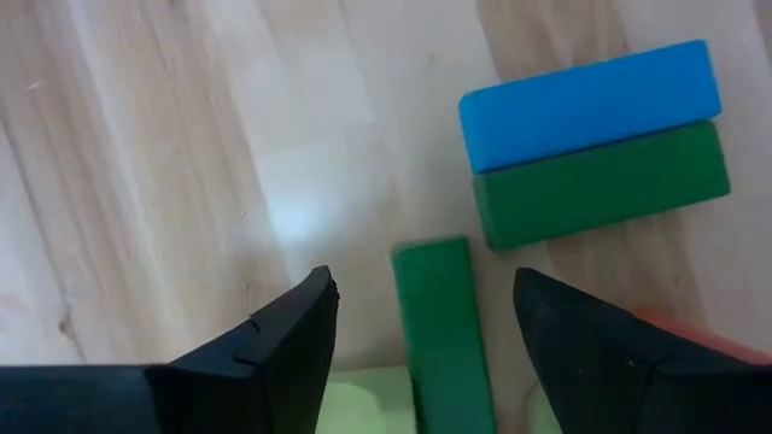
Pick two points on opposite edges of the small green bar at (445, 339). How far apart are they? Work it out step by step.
Physical size ≈ 2.4 cm
Opposite edges: (405, 345), (480, 334)
Size in pixels = √((480 - 405)² + (345 - 334)²) = 76 px
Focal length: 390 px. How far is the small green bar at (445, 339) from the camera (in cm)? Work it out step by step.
Depth = focal length · physical size / size in pixels = 390 · 2.4 / 76 = 12.3 cm
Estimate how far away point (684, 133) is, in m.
0.119
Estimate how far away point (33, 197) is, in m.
0.132
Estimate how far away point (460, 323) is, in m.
0.120
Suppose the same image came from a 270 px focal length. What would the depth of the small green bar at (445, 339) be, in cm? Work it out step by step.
Depth = focal length · physical size / size in pixels = 270 · 2.4 / 76 = 8.5 cm
